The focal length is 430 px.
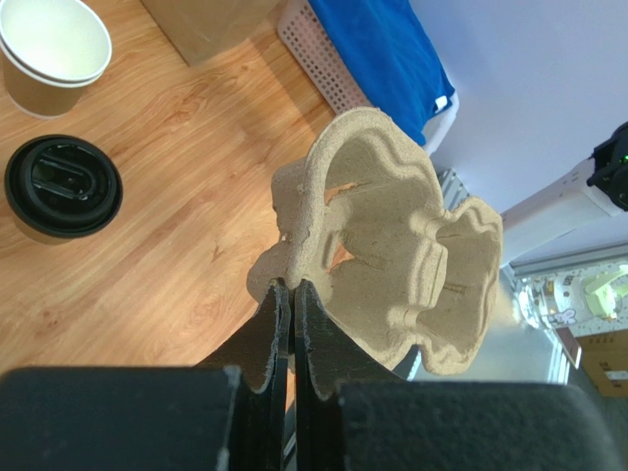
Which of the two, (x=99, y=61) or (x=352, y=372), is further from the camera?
(x=99, y=61)

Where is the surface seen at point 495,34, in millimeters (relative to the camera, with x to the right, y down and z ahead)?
(317, -352, 755)

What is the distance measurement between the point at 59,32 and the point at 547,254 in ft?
3.366

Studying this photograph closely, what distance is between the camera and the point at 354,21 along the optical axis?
61.2cm

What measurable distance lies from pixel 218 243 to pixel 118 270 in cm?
12.7

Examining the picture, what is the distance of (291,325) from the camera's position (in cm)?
10.8

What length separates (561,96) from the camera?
771 millimetres

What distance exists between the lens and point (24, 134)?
0.414 meters

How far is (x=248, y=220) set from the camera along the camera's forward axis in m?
0.567

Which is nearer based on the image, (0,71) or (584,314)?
(0,71)

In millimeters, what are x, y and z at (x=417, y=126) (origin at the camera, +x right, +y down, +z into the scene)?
(158, -167, 661)

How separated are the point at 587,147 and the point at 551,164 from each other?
66 millimetres

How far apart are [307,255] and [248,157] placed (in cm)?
47.6

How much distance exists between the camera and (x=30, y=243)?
394 mm

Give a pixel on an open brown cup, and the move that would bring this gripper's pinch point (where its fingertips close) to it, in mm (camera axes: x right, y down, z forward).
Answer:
(53, 51), offset (-215, -178, 203)

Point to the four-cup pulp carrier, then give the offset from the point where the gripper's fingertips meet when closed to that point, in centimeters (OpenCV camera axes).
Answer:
(391, 245), offset (4.1, -1.6, 3.6)

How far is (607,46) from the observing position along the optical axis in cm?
69.6

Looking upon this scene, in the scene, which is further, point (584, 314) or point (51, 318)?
point (584, 314)

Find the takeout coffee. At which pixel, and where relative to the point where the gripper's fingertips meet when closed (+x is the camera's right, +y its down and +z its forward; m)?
(62, 186), offset (-0.195, -0.060, 0.183)

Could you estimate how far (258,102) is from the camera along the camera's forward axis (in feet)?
2.072
